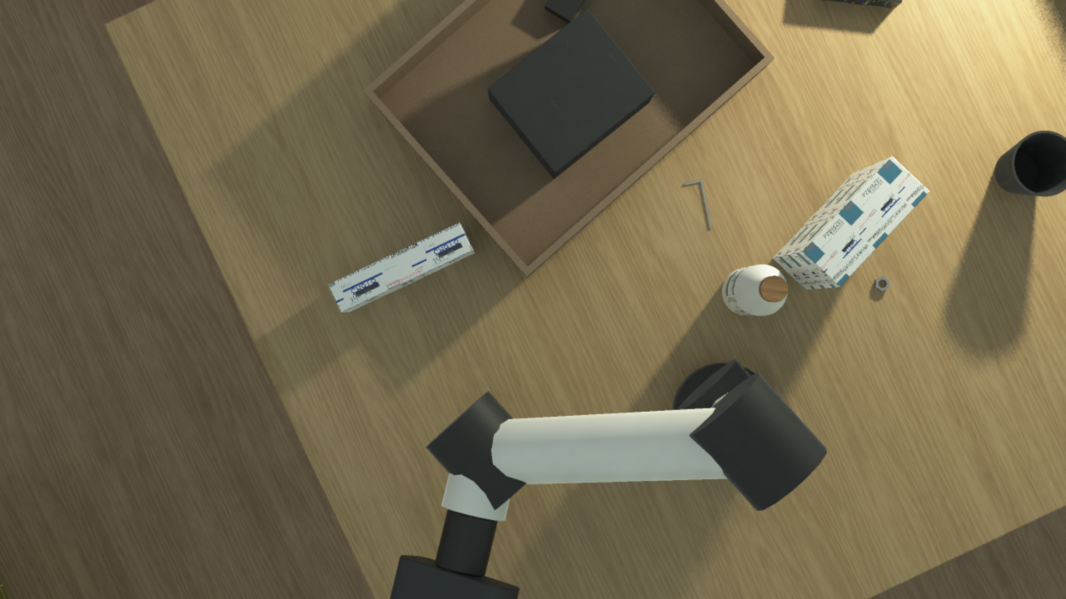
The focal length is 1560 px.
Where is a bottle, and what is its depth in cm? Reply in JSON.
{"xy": [754, 290], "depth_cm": 177.1}
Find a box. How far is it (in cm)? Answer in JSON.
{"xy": [850, 225], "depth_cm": 174.1}
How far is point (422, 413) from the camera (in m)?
1.957
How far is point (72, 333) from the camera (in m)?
2.671
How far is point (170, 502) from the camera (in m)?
2.668
